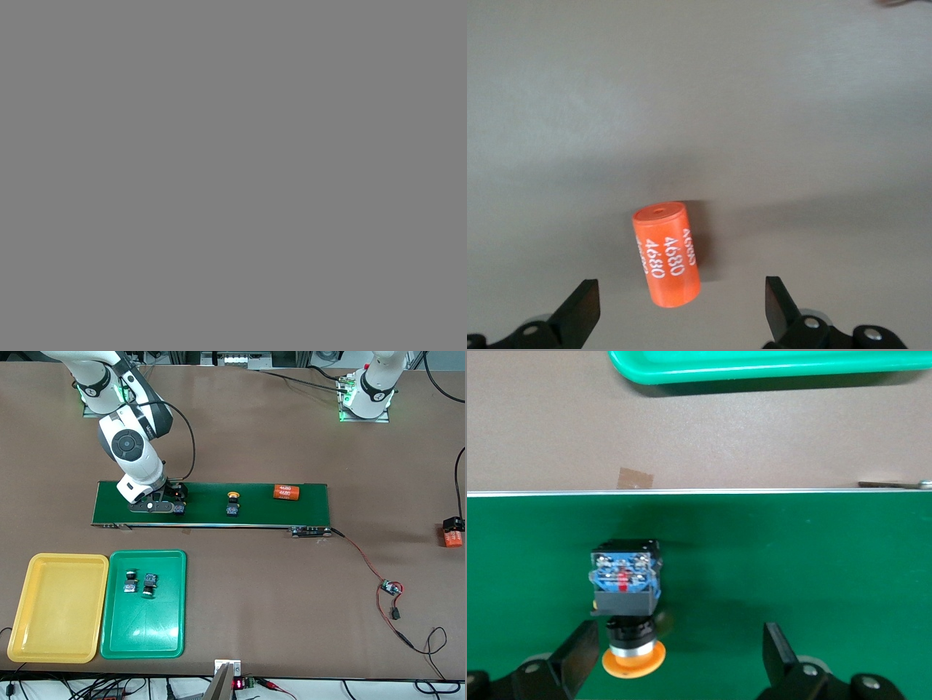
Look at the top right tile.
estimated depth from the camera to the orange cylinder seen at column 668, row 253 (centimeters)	22.3
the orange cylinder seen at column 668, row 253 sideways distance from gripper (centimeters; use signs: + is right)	-1.7
